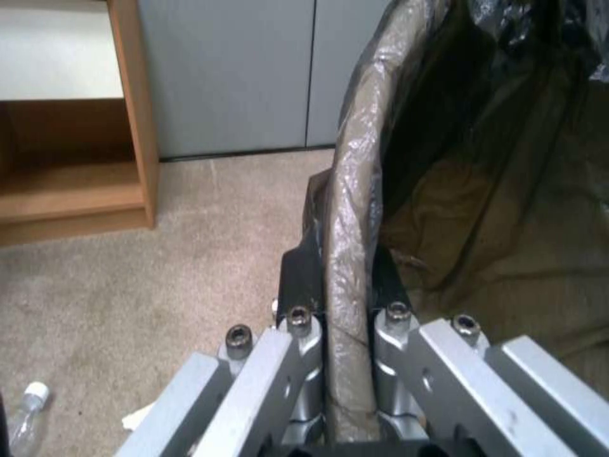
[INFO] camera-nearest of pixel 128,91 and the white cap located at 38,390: the white cap located at 38,390
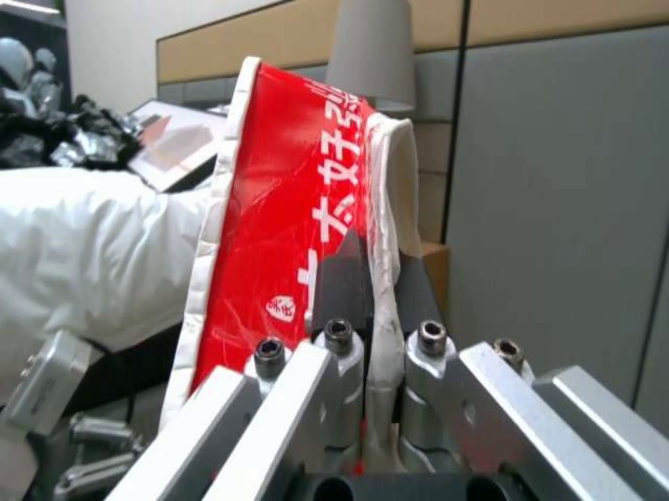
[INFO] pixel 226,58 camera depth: 186.4 centimetres
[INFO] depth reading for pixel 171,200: 84.3 centimetres
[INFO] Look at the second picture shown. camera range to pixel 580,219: 90.1 centimetres
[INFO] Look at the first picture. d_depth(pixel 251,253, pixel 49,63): 23.9 centimetres
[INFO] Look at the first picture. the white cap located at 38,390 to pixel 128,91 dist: 47.8 centimetres
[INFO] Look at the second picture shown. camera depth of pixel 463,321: 116.2 centimetres
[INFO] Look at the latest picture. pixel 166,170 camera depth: 99.3 centimetres
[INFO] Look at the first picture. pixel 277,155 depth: 121.5 centimetres
